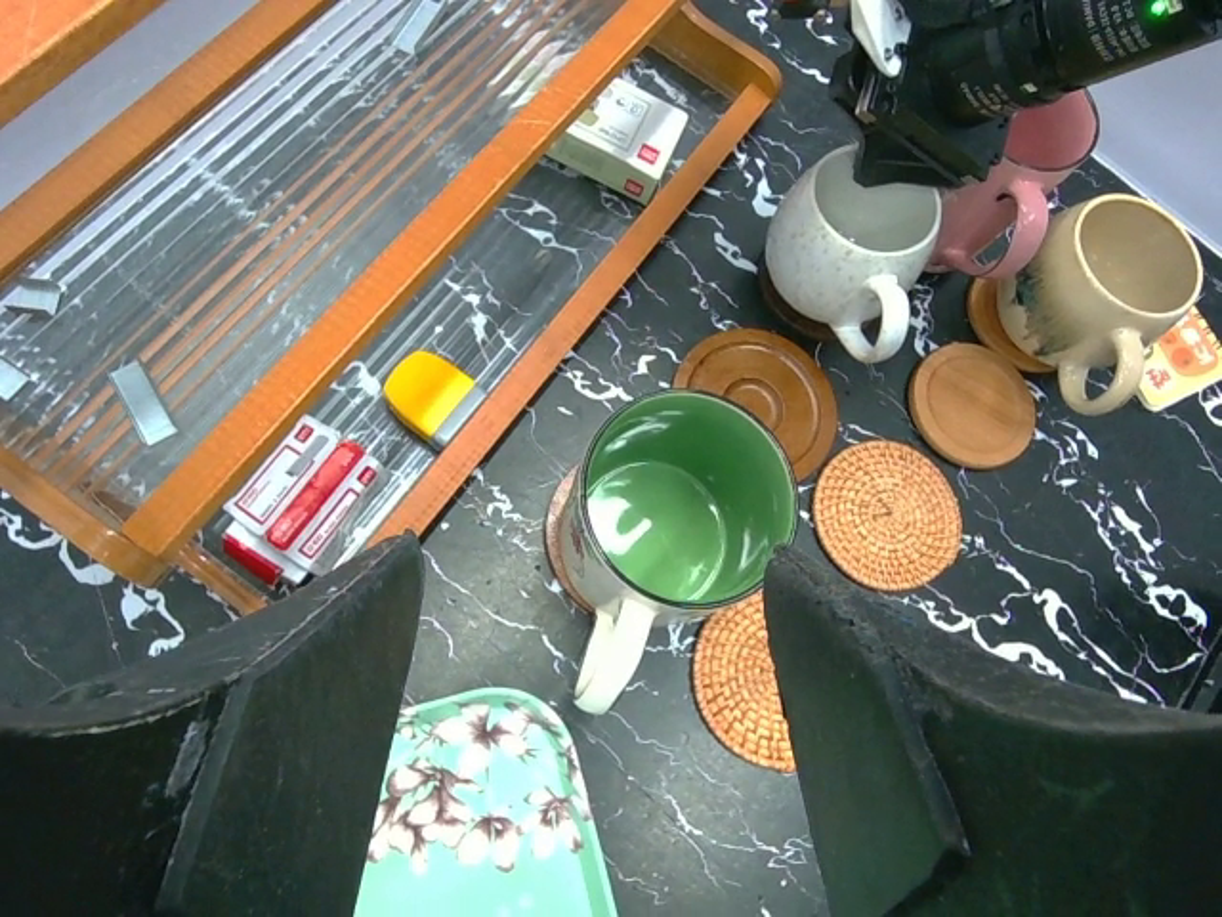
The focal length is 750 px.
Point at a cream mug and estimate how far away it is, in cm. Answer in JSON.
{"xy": [850, 247], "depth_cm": 41.3}
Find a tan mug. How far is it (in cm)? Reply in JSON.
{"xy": [1093, 253], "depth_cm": 48.1}
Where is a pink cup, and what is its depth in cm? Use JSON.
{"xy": [1051, 142], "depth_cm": 42.2}
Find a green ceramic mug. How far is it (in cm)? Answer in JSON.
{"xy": [680, 507], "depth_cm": 43.8}
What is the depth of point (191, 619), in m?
0.405
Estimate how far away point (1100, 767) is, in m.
0.049
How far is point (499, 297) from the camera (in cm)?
48.4
